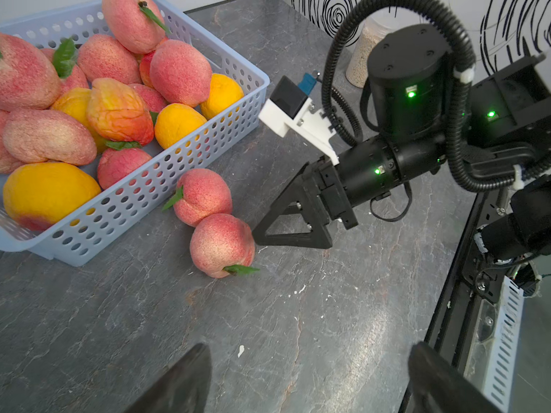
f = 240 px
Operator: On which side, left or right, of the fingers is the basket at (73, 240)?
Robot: left
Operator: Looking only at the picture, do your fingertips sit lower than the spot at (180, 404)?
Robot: no
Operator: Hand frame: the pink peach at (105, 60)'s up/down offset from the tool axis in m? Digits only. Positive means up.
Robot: 0.118
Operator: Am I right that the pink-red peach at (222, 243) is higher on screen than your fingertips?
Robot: yes
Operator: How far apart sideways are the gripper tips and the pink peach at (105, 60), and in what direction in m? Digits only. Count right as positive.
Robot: -0.275
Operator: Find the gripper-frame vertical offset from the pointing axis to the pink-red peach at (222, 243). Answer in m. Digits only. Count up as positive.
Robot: -0.049
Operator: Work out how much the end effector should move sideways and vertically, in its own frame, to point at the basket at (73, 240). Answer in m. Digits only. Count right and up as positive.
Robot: [-0.229, -0.037]
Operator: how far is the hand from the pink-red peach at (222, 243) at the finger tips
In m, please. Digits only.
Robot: 0.181
